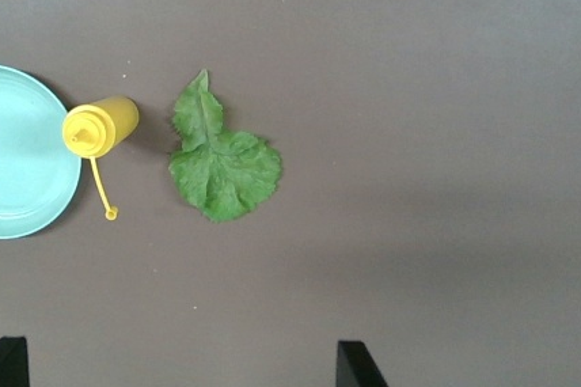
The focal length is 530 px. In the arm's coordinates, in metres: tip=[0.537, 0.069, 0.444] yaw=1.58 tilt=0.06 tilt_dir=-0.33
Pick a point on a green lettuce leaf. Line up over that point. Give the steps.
Green lettuce leaf: pixel (226, 171)
Going straight down, the gripper lands at: (216, 147)
Error right in the picture ≈ 0.010 m
Error up in the picture ≈ -0.028 m
Picture right, in the arm's axes = (cos(yaw), sin(yaw)) = (cos(1.58), sin(1.58)) = (-0.009, 1.000)
Picture up, in the arm's axes = (-sin(yaw), cos(yaw)) = (-1.000, -0.009)
Move = error right × picture right + error up × picture up = 0.010 × (-0.009, 1.000) + (-0.028) × (-1.000, -0.009) = (0.028, 0.010) m
New position = tip + move = (0.537, 0.069) + (0.028, 0.010) = (0.565, 0.079) m
Distance to move = √(0.028² + 0.010²) = 0.030 m
Lined up before the move (within 0.02 m)? 0.030 ≥ 0.02, so no
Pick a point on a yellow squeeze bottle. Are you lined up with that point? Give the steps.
Yellow squeeze bottle: pixel (99, 125)
Going straight down, the gripper lands at: (216, 147)
Error right in the picture ≈ -0.097 m
Error up in the picture ≈ 0.040 m
Picture right, in the arm's axes = (cos(yaw), sin(yaw)) = (cos(1.58), sin(1.58)) = (-0.009, 1.000)
Picture up, in the arm's axes = (-sin(yaw), cos(yaw)) = (-1.000, -0.009)
Move = error right × picture right + error up × picture up = -0.097 × (-0.009, 1.000) + 0.040 × (-1.000, -0.009) = (-0.039, -0.097) m
New position = tip + move = (0.537, 0.069) + (-0.039, -0.097) = (0.498, -0.028) m
Distance to move = √((-0.039)² + (-0.097)²) = 0.105 m
Lined up (within 0.02 m)? 0.105 ≥ 0.02, so no
